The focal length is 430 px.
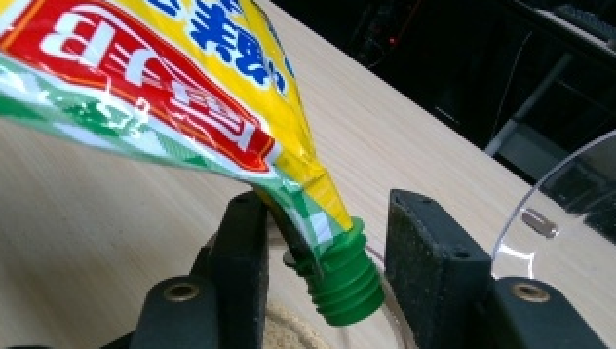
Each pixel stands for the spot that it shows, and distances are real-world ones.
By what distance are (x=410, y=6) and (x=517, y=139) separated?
32.15 inches

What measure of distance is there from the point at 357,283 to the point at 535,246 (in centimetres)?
6.9

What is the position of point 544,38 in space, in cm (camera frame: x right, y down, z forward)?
(61.8, -35.5, 114.6)

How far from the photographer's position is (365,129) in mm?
452

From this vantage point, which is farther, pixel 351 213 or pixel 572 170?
pixel 351 213

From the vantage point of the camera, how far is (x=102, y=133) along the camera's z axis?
6.6 centimetres

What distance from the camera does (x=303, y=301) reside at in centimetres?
23.9

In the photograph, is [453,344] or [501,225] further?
[501,225]

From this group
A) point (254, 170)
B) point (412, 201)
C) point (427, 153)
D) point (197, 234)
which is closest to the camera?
point (254, 170)

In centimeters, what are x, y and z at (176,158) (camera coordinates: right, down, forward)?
(-2.0, -0.2, 6.3)

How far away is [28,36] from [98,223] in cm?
18.6

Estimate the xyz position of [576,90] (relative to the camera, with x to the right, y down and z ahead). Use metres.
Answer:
(0.948, -0.295, 1.547)

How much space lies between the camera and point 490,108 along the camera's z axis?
1862 mm

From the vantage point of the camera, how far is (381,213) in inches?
13.52

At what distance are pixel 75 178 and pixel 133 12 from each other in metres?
0.207

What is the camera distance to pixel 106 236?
221 millimetres

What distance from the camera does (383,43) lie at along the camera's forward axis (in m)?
2.104

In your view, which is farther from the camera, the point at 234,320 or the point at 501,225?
the point at 501,225

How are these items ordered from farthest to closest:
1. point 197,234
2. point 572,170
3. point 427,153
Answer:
point 427,153, point 197,234, point 572,170

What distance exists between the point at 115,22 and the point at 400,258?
7.3 centimetres

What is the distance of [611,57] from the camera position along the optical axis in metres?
1.059

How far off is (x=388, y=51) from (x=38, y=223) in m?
2.069

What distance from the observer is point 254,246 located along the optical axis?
0.252 feet
